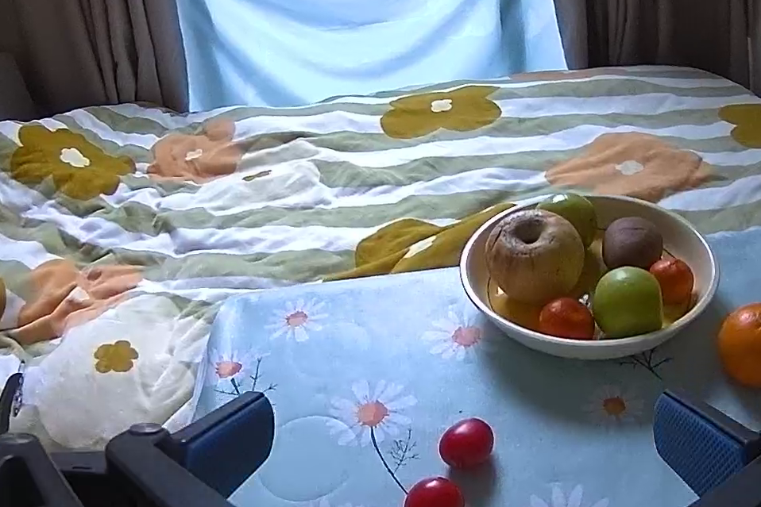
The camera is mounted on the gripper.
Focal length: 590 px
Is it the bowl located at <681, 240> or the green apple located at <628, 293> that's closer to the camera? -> the green apple
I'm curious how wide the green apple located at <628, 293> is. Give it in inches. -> approximately 1.9 inches
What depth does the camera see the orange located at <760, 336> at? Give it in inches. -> approximately 13.6 inches
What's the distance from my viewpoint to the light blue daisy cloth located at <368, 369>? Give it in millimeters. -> approximately 426 millimeters
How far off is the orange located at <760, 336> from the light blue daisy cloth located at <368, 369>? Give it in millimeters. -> approximately 274 millimeters
